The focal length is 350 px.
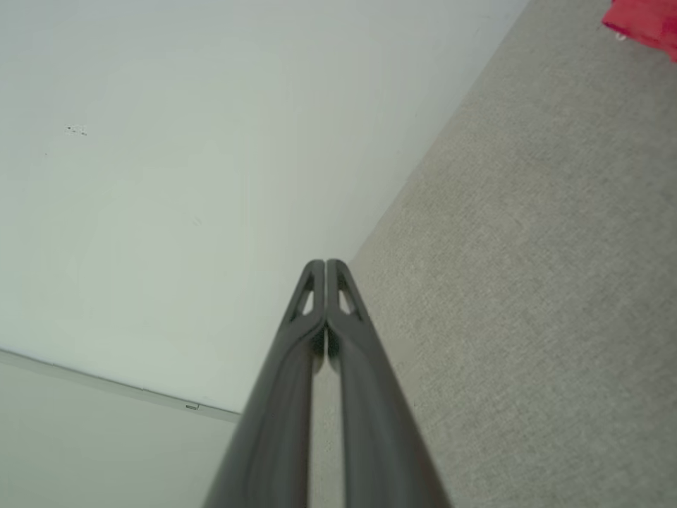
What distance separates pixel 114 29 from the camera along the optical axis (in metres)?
0.505

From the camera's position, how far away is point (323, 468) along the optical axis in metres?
0.329

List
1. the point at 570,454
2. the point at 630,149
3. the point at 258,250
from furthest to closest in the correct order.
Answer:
1. the point at 258,250
2. the point at 630,149
3. the point at 570,454

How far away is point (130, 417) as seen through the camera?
3.294ft

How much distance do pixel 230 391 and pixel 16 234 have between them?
68.3 cm

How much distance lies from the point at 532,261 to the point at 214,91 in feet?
1.825

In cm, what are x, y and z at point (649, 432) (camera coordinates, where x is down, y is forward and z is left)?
(6.9, 13.3, -11.9)

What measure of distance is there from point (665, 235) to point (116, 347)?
3.612 ft

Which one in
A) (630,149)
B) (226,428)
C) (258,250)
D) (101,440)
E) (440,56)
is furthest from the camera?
(226,428)

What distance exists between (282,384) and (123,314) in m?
0.950

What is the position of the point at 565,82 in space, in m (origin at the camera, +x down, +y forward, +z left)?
(-0.116, 0.236, -0.154)

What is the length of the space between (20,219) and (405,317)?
83.6 cm

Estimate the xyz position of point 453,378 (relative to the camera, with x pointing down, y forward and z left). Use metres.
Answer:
(0.080, 0.224, -0.073)

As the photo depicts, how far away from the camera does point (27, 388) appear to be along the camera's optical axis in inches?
33.15

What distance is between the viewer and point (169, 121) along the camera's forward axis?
588mm

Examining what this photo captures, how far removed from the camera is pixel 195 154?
2.044 feet

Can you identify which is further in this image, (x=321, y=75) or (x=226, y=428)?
(x=226, y=428)

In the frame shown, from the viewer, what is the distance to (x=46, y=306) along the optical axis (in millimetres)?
821

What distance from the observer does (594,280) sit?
0.560 feet

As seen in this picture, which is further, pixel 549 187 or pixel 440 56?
pixel 440 56

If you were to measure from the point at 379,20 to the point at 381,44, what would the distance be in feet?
0.104

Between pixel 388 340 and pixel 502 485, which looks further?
pixel 388 340

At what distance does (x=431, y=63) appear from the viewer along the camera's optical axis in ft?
1.805
